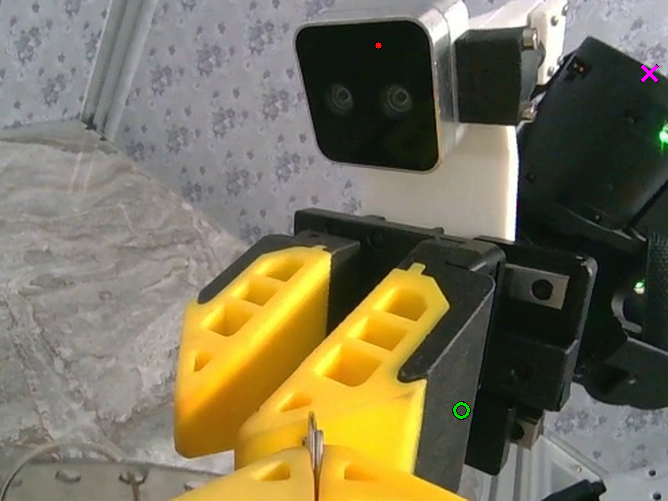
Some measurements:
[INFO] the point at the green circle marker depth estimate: 13 centimeters
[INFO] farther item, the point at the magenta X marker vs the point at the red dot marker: the point at the magenta X marker
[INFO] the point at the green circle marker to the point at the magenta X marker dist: 14 centimeters
